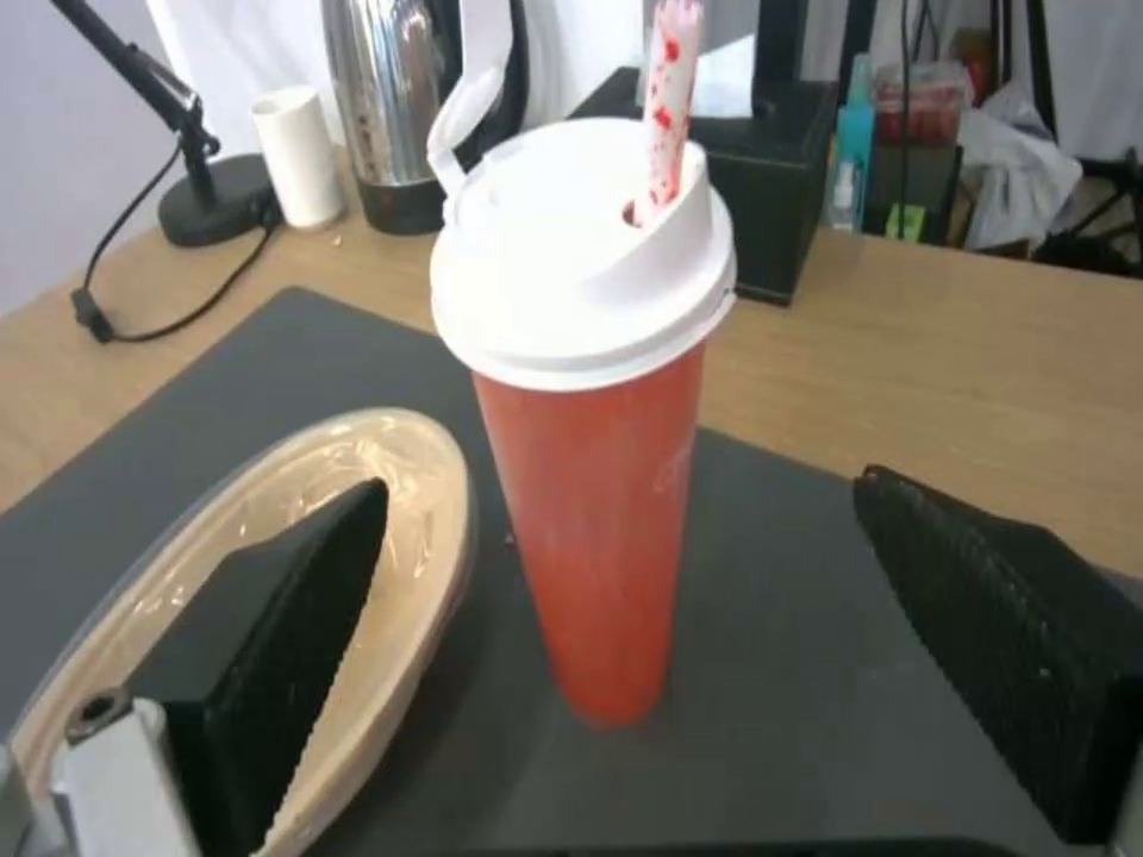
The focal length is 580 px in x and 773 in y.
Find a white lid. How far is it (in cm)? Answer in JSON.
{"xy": [557, 295], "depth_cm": 14.6}
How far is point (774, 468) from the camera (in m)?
0.364
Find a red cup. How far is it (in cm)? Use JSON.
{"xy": [593, 462], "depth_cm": 17.0}
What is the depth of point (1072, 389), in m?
0.385
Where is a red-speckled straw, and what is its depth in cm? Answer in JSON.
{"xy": [673, 51], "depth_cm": 12.7}
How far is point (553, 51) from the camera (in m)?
0.586
